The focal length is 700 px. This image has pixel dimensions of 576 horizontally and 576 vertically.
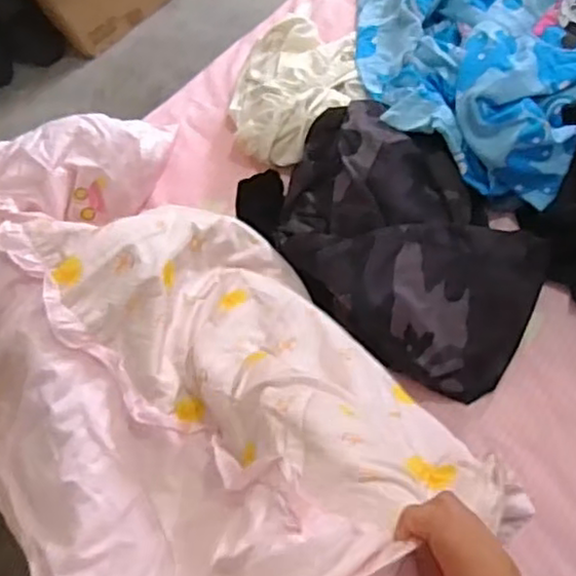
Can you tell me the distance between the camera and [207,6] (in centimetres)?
190.0

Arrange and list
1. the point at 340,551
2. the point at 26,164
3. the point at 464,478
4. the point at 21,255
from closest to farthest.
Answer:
the point at 340,551, the point at 464,478, the point at 21,255, the point at 26,164

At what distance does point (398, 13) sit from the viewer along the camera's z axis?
1014mm

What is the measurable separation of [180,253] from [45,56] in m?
1.299

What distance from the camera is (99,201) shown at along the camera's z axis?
0.928 meters

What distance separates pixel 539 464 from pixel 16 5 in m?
1.677

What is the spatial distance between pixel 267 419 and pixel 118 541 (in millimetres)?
224

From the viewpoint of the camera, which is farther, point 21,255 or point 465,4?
point 465,4

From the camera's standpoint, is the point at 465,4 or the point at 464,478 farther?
the point at 465,4

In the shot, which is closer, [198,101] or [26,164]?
[26,164]

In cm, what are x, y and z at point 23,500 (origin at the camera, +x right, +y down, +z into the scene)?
(-26.6, 21.3, 76.8)

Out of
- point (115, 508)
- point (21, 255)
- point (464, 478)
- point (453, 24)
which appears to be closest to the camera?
point (464, 478)

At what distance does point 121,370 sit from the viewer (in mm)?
770

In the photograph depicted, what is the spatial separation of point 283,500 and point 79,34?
1603 mm

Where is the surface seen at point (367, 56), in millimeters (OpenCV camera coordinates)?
(117, -340, 990)

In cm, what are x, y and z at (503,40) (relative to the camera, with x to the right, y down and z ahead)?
(28.6, -32.8, 87.6)

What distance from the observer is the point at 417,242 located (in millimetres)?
819

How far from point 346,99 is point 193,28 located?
1.092m

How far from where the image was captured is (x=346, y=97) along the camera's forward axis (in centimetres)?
94.3

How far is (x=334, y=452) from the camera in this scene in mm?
530

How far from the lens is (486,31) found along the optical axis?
904 mm

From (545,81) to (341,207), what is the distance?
0.308m

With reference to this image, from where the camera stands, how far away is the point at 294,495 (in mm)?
516
